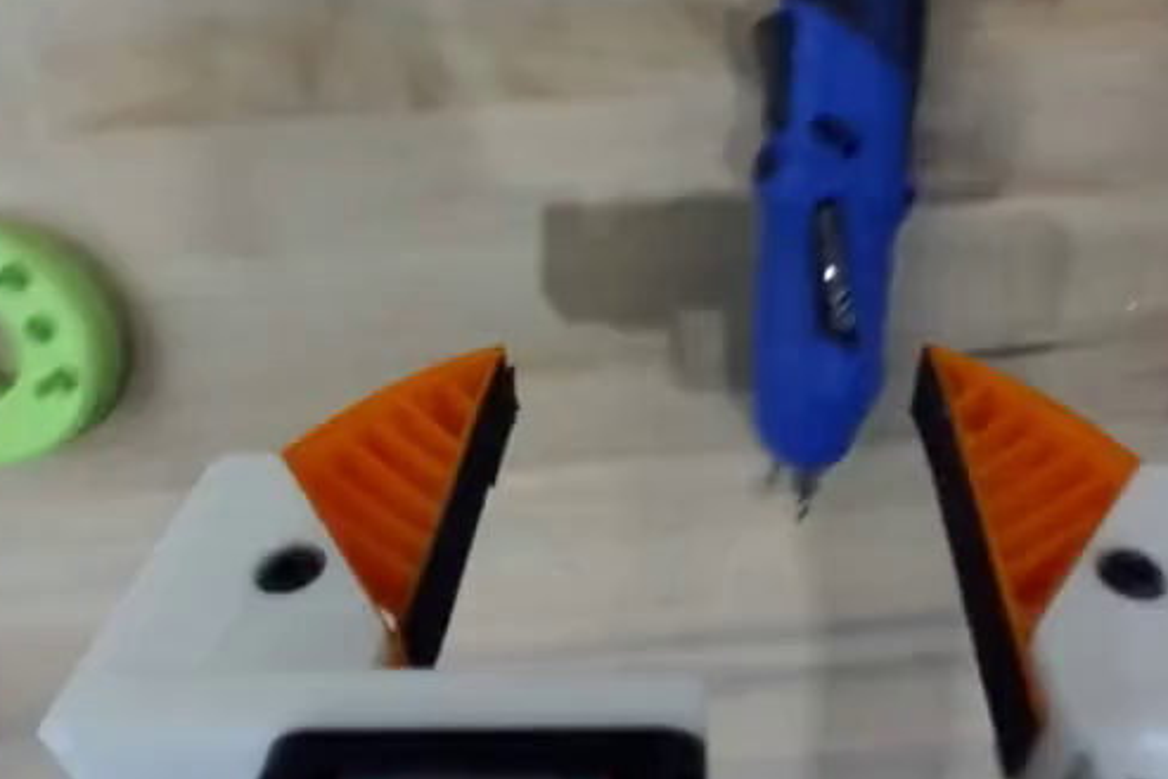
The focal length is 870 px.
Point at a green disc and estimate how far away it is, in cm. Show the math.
Location: (8, 278)
Edge pixels: (24, 228), (24, 458)
Size in the image = 458 − 228 = 230 px
Real size ≈ 8.5 cm
Distance from the camera = focal length × real size ÷ size in the image = 870 × 8.5 ÷ 230 = 32.2 cm
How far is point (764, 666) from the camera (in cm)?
37.0
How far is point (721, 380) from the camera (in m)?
0.337
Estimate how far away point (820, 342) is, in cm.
28.9
